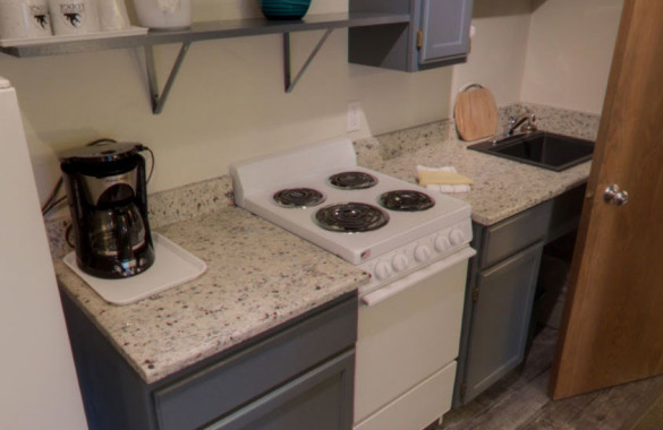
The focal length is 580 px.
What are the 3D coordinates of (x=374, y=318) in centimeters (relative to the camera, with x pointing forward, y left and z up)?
(161, -12, -29)

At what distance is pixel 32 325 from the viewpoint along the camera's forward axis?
1018mm

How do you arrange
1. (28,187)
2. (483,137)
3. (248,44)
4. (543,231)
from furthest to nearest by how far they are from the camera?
(483,137)
(543,231)
(248,44)
(28,187)

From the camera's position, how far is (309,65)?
2.00 m

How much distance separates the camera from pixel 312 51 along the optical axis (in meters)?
1.98

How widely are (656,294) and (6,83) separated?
2.27 m

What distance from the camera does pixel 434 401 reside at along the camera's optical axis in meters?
2.01

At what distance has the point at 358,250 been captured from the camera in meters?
1.51

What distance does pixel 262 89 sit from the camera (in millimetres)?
1884

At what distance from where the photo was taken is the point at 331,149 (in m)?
2.13

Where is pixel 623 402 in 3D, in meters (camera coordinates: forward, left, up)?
(2.33, -1.16, -0.75)

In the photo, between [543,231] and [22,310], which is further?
[543,231]

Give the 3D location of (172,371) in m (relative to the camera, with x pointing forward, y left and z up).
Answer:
(1.12, 0.31, -0.31)

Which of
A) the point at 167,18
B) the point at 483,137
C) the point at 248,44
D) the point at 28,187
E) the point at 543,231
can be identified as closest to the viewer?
the point at 28,187

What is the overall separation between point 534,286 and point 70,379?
1694 millimetres

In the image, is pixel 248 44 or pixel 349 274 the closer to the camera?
pixel 349 274

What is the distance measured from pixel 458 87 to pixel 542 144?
1.72ft

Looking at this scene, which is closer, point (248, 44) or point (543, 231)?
point (248, 44)

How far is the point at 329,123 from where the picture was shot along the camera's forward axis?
2.14 meters

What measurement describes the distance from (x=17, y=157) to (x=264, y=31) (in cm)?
75

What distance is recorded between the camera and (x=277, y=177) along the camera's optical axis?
196 cm

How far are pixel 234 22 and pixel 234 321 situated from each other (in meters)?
0.88

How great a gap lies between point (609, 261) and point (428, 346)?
74 cm
